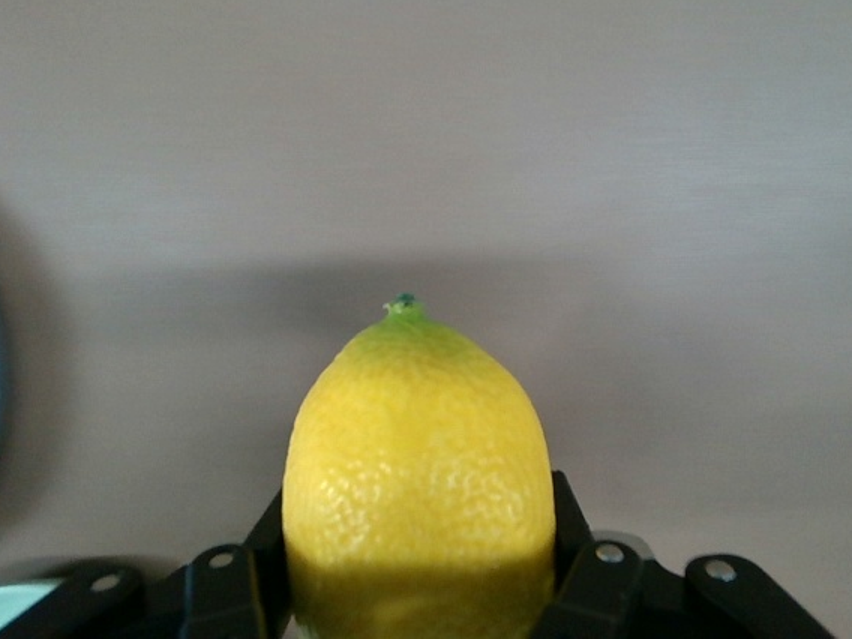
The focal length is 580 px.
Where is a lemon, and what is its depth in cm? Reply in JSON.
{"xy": [419, 489], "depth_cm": 10.8}
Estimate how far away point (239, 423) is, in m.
0.24
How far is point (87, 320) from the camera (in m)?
0.25
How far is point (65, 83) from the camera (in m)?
0.24
